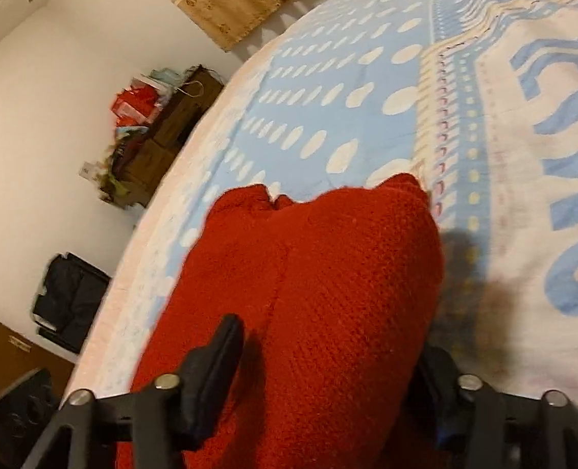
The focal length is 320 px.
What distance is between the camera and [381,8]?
0.349 metres

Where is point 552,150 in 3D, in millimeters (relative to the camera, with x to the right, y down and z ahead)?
(109, -36, 93)

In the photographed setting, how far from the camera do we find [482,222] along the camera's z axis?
0.355 feet

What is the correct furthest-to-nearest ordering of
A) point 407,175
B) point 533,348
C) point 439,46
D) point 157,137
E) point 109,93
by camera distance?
point 109,93
point 157,137
point 439,46
point 407,175
point 533,348

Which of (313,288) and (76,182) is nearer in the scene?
(313,288)

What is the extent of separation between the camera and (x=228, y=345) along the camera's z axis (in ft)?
0.310

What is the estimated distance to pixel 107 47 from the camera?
86.55 inches

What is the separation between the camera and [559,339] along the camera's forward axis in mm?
67

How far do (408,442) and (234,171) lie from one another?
0.371m

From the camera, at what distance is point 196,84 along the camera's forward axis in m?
2.152

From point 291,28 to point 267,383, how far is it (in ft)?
3.707

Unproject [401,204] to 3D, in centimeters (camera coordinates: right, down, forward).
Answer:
(3.4, -0.9, 9.1)

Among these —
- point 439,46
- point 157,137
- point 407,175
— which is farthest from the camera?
point 157,137

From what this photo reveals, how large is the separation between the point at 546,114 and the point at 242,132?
0.444m

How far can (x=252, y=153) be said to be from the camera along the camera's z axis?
0.381 meters

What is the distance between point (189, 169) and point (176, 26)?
6.680ft

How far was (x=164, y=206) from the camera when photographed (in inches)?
27.35

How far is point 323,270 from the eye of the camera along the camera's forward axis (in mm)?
95

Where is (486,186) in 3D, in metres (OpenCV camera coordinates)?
(0.084, -0.021, 0.114)

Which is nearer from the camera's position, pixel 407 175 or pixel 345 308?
pixel 345 308

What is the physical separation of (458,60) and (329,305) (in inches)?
7.52

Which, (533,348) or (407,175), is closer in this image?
(533,348)

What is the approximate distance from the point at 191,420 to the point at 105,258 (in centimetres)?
238.9
